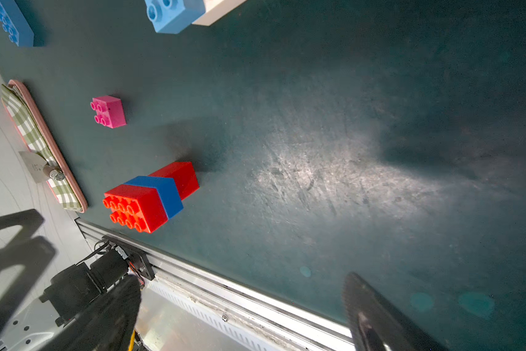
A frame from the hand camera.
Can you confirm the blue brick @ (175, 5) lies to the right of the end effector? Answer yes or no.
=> no
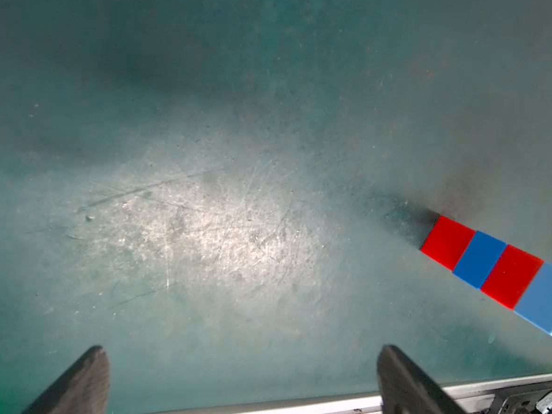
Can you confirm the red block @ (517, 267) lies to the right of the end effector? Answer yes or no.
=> yes
